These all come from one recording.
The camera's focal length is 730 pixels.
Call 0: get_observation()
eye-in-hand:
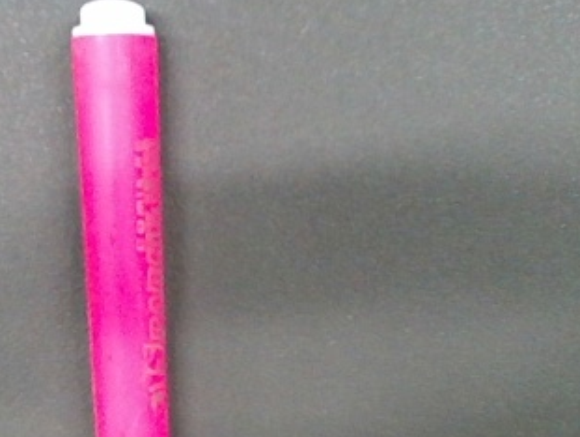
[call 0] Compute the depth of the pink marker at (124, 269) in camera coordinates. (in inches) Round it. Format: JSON {"estimate_in": 5}
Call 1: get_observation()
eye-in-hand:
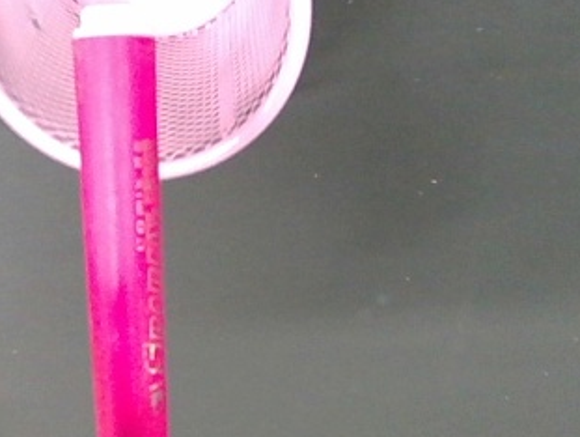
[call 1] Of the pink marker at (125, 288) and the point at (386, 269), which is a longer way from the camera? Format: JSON {"estimate": "point at (386, 269)"}
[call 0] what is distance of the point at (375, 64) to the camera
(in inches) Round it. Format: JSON {"estimate_in": 6}
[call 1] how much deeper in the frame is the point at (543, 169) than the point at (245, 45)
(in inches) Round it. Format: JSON {"estimate_in": 4}
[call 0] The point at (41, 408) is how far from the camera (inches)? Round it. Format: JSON {"estimate_in": 6}
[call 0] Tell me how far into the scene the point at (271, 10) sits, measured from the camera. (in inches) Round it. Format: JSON {"estimate_in": 6}
